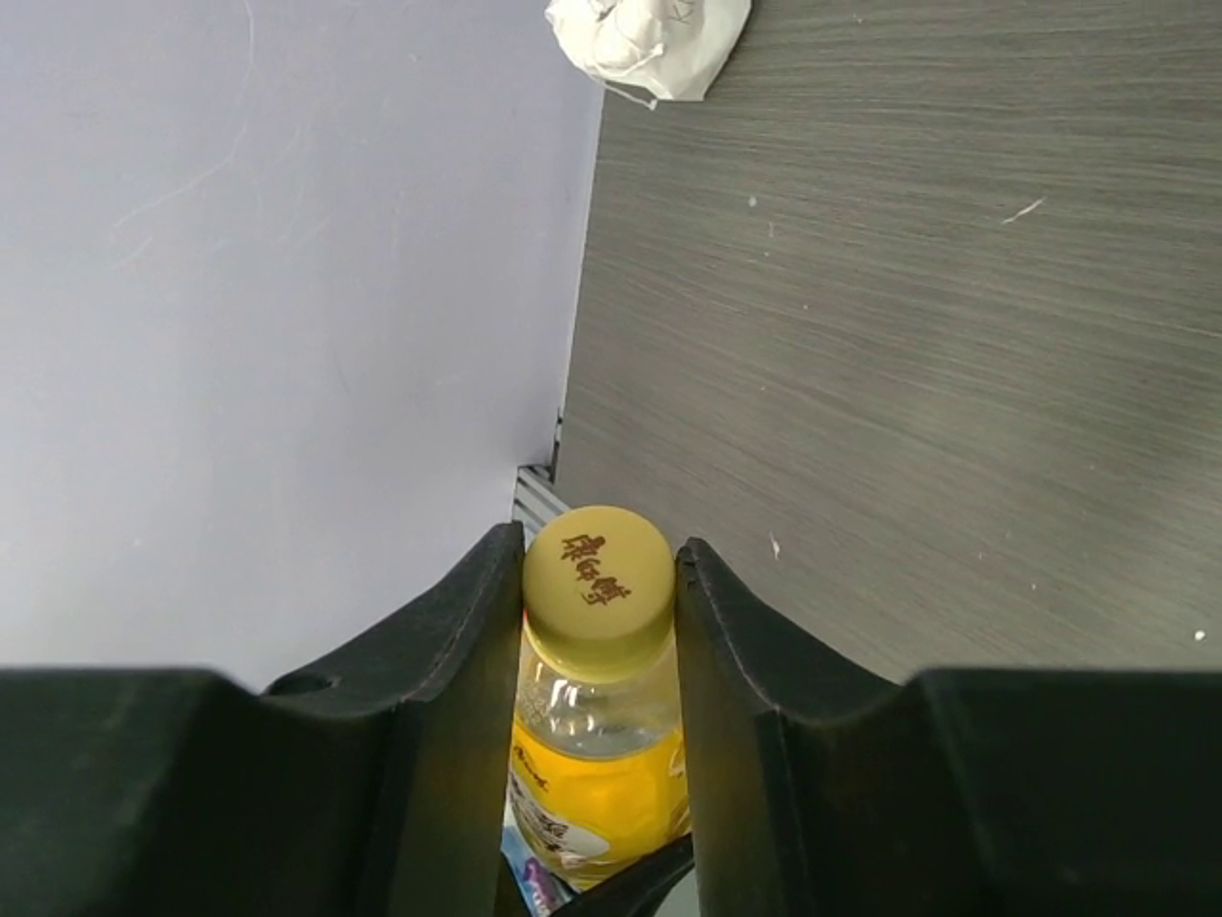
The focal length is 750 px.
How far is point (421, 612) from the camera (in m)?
0.099
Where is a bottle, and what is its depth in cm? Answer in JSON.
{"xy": [596, 753], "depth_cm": 18.2}
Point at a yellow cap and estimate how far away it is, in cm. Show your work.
Pixel: (600, 564)
Opposite edges: (599, 507), (599, 681)
Apparent size = 681 − 507 = 174 px
Actual size ≈ 3.4 cm
Depth = focal length × actual size / apparent size = 750 × 3.4 / 174 = 14.7 cm
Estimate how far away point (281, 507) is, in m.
0.764
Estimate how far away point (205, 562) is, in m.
0.740
